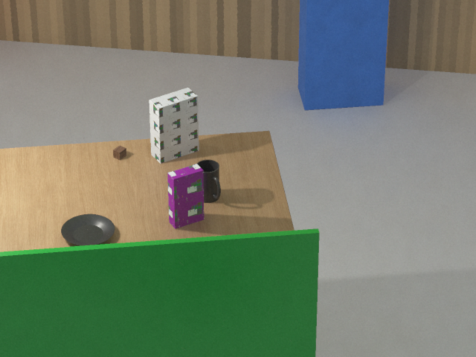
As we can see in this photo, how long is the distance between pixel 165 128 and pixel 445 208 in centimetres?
179.1

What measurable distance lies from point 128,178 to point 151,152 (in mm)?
148

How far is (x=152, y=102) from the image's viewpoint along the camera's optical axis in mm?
5389

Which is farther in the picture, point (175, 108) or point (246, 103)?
point (246, 103)

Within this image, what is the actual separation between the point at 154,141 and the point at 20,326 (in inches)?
36.65

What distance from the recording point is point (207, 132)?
7.30 m

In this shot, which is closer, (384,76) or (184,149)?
(184,149)

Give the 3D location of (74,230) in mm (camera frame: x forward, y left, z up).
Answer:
(5173, 497, -157)

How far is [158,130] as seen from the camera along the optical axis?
17.763 ft

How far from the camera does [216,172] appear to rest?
5244 millimetres

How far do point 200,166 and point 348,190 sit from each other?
1.74 m

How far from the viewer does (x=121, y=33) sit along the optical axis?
7837mm

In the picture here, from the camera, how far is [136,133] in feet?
23.92

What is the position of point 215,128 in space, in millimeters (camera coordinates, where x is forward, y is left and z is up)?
(7324, 97, 216)

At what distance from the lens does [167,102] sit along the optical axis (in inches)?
212.14

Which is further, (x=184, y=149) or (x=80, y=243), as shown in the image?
(x=184, y=149)

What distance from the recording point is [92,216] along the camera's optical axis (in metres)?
5.21

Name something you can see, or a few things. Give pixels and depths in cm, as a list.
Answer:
- plate [88, 230]: 517.4 cm
- block [120, 152]: 548.0 cm
